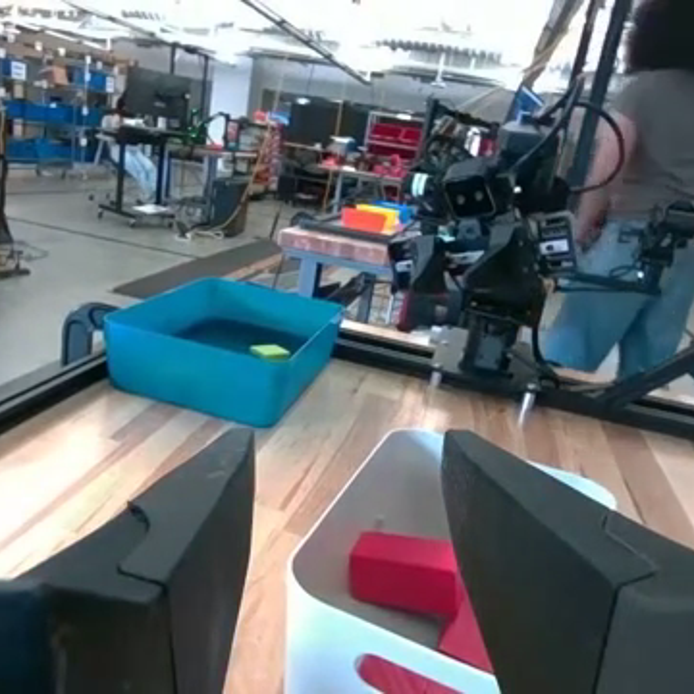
How far ahead, along the approach direction, is the white tray @ 355,531 from the gripper fingers, in inches? Leave out the unit.
8.6
